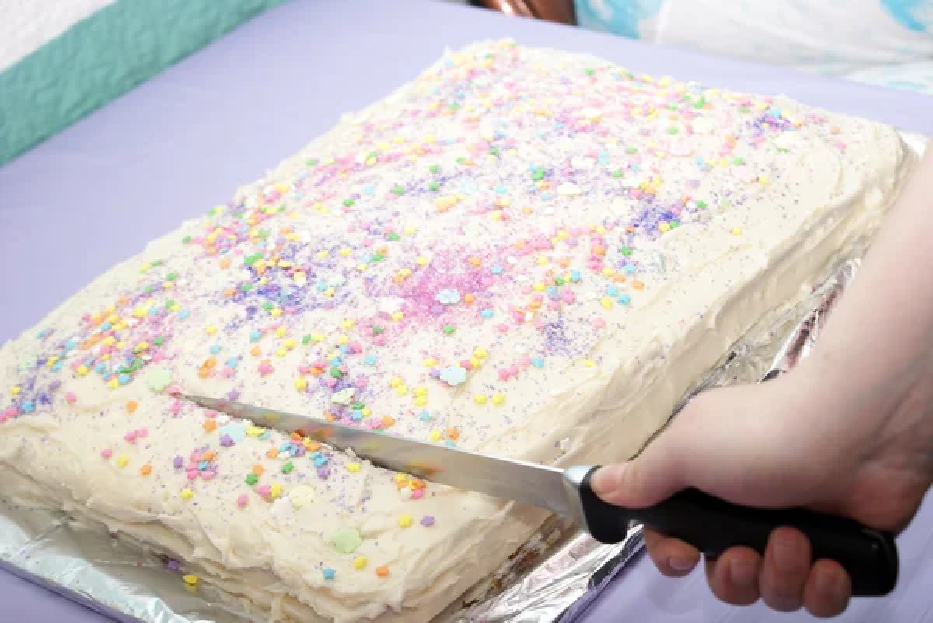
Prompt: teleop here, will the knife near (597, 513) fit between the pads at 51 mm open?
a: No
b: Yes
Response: b

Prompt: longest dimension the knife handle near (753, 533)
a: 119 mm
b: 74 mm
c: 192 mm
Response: a

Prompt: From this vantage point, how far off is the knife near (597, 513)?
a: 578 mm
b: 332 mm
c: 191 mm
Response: a

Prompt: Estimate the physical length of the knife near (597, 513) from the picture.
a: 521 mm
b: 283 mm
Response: b

